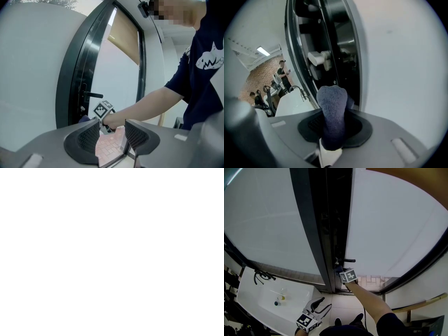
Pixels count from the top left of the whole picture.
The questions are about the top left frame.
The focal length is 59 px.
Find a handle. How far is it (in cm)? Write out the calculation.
Location: (91, 95)
Endpoints: (82, 93), (103, 96)
Size in pixels = √((103 − 82)² + (96 − 93)²) = 21 px
Actual size ≈ 11.8 cm
Depth = focal length × actual size / size in pixels = 59 × 11.8 / 21 = 33.2 cm
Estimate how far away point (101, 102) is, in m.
0.273
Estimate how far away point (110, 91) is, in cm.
48.9
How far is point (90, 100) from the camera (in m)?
0.386
